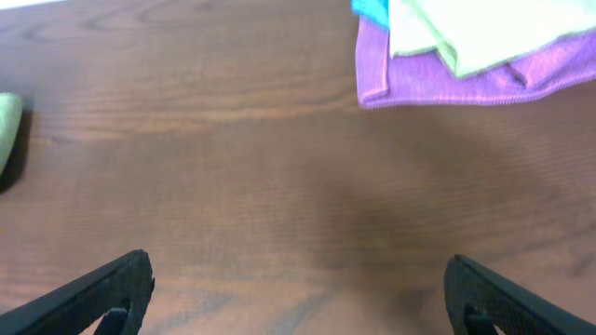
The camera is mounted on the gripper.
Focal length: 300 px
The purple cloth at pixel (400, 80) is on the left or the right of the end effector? right
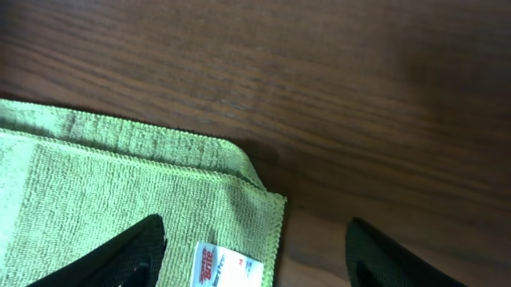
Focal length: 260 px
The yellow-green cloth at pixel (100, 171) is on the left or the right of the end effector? left
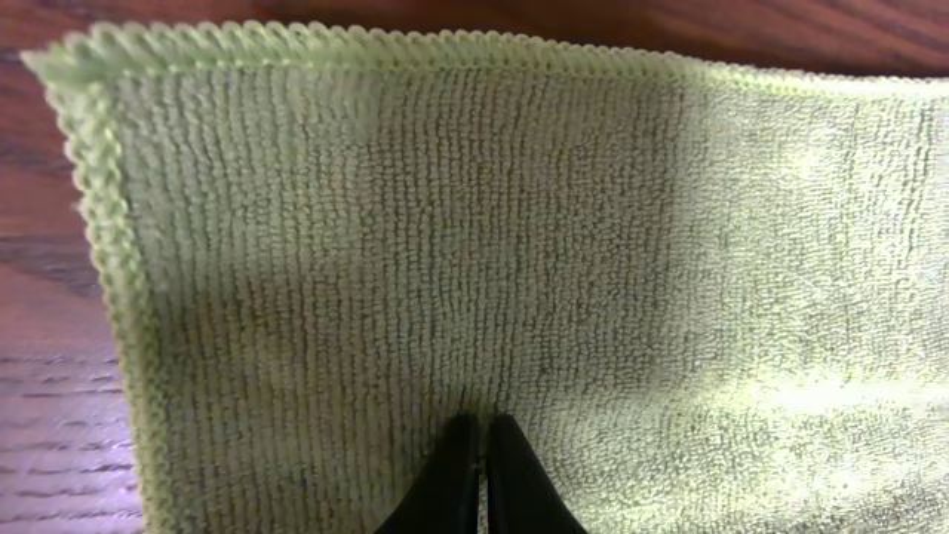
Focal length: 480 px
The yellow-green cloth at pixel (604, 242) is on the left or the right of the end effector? right
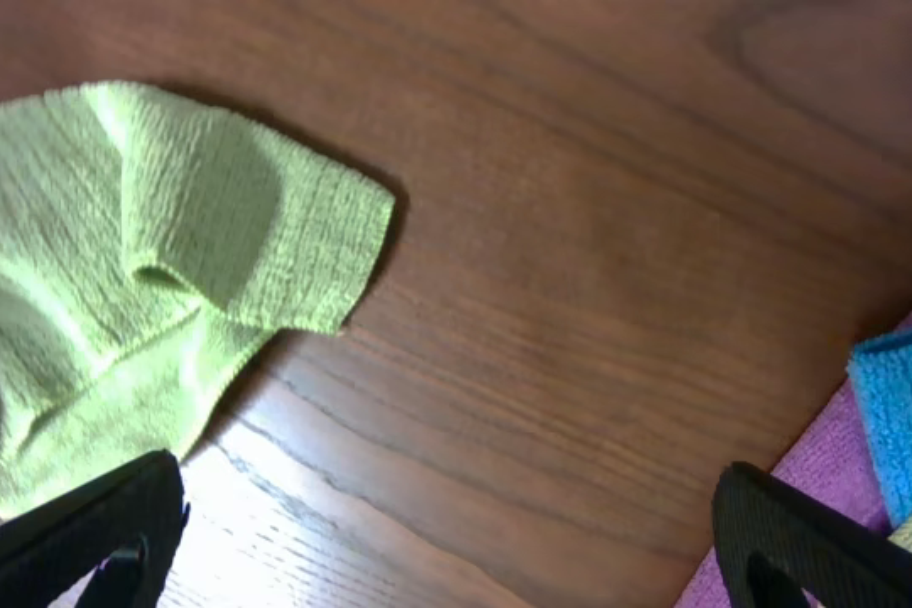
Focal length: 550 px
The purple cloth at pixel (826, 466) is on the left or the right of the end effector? right
